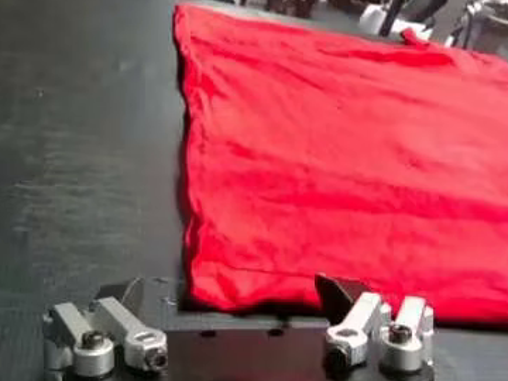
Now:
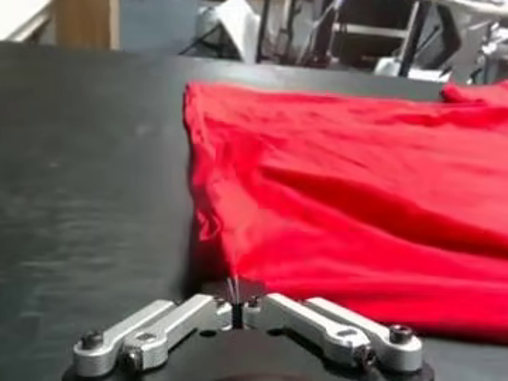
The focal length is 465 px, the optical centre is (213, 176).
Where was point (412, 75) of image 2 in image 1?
[396, 26]
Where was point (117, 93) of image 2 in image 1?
[103, 25]
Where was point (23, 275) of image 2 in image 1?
[14, 196]
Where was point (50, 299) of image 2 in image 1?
[38, 219]
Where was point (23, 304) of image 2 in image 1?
[14, 221]
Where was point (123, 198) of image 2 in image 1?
[105, 132]
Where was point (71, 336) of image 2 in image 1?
[57, 251]
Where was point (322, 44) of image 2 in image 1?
out of view
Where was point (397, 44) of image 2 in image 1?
out of view
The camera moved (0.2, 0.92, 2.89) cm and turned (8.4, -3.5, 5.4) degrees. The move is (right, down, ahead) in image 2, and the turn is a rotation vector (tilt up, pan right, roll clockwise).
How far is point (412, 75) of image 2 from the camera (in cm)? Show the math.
In image 1: (396, 26)
Lens distortion: small
With the camera's turn undone = (396, 26) rotated by (-8.4, 3.5, -5.4) degrees = (410, 78)
Shift in y = 78 − 75 = 3 px, too small to triangulate
Depth ≈ 271.4 cm
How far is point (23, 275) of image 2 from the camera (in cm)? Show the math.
In image 1: (14, 196)
Lens distortion: small
With the camera's turn undone = (14, 196) rotated by (-8.4, 3.5, -5.4) degrees = (49, 281)
Shift in x = 49 − 23 = 26 px
Pixels from centre = 49 − 213 = -164 px
Depth = (focal length × move right − pixels from centre × move ahead) ÷ shift = (465 × 0.2 − (-164) × 2.89) ÷ 26 = (93 − (-473.96)) ÷ 26 = 566.96 ÷ 26 = 21.8 cm
